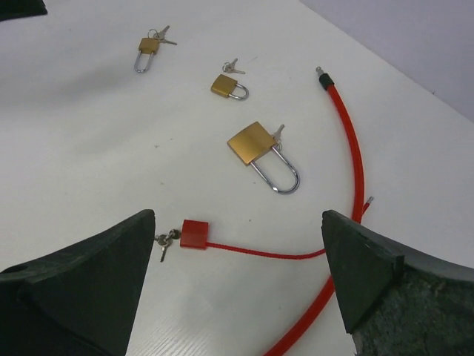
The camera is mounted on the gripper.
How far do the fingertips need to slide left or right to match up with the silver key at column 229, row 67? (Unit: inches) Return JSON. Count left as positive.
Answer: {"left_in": 0.7}
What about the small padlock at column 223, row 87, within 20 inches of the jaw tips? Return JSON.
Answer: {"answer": true}
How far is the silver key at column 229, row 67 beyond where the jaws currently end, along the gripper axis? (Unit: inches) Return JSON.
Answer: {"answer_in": 15.4}
